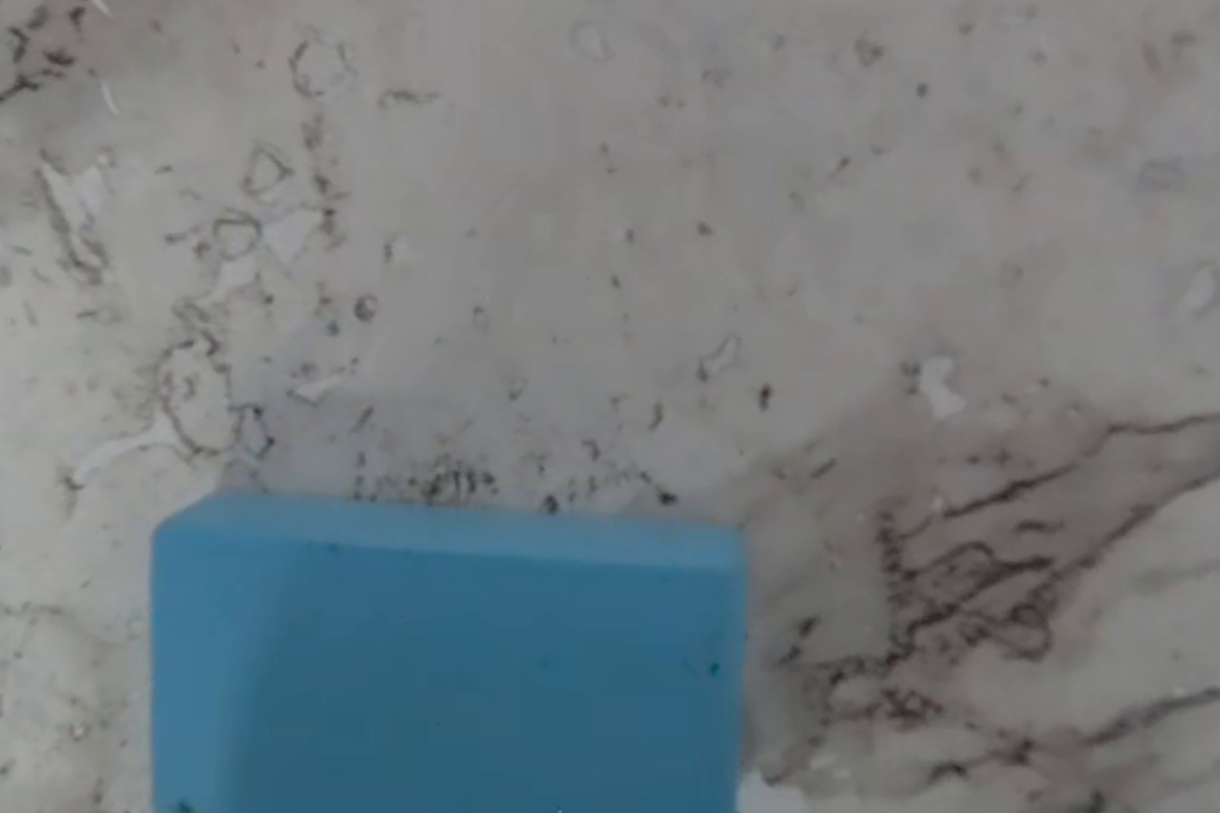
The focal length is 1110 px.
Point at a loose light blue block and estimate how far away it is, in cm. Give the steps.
Pixel: (449, 683)
Edges: (151, 661), (744, 700)
Size in the image = √((744 − 151)² + (700 − 661)²) = 594 px
Physical size ≈ 5.5 cm
Depth = focal length × physical size / size in the image = 1110 × 5.5 / 594 = 10.3 cm
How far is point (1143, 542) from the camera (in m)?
0.112
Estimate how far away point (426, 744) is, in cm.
10.1
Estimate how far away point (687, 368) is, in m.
0.115
